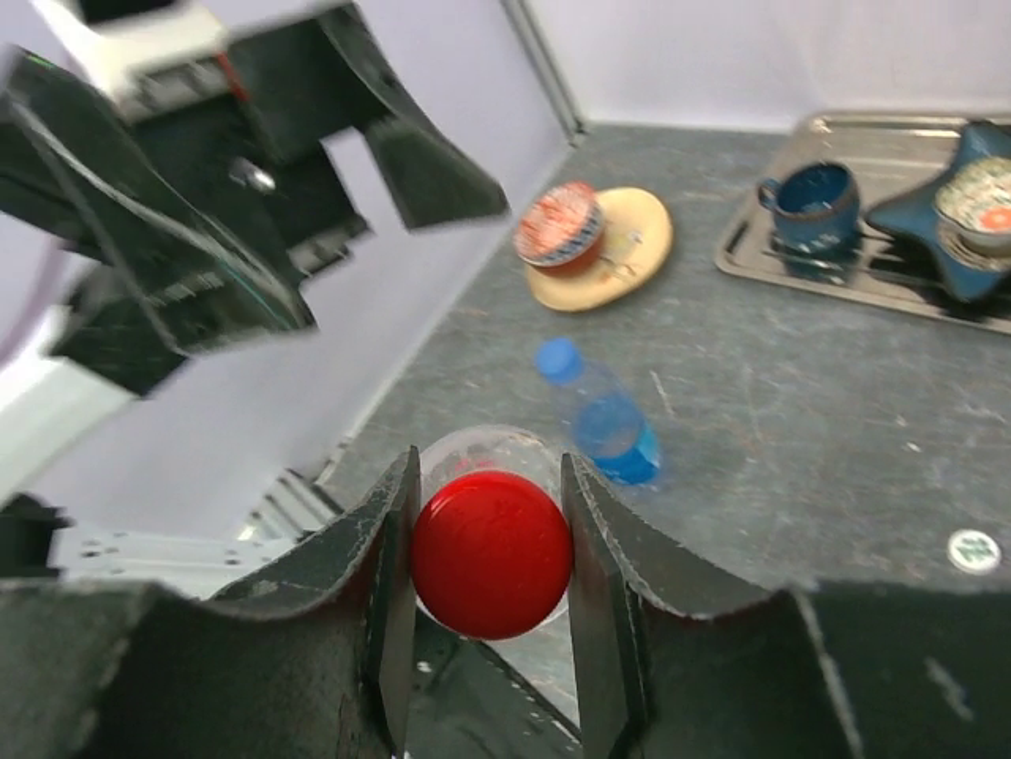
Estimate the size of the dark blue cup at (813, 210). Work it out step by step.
True size ≈ 9.0 cm
Opposite edges: (800, 169), (826, 249)
Size in the image = √((826 − 800)² + (249 − 169)²) = 84 px
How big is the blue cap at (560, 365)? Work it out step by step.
True size ≈ 3.6 cm
Opposite edges: (548, 340), (568, 381)
Size in the image = √((568 − 548)² + (381 − 340)²) = 46 px
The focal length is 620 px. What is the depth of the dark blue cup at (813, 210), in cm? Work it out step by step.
Depth = focal length × true size / size in the image = 620 × 9.0 / 84 = 66.4 cm
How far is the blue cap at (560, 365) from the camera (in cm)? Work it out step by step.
Depth = focal length × true size / size in the image = 620 × 3.6 / 46 = 48.5 cm
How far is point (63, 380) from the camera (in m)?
0.334
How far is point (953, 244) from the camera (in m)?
0.568
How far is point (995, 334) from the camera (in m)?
0.529
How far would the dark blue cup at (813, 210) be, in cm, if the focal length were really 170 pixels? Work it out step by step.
Depth = focal length × true size / size in the image = 170 × 9.0 / 84 = 18.2 cm
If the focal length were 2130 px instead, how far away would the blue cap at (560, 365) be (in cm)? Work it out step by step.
Depth = focal length × true size / size in the image = 2130 × 3.6 / 46 = 166.7 cm
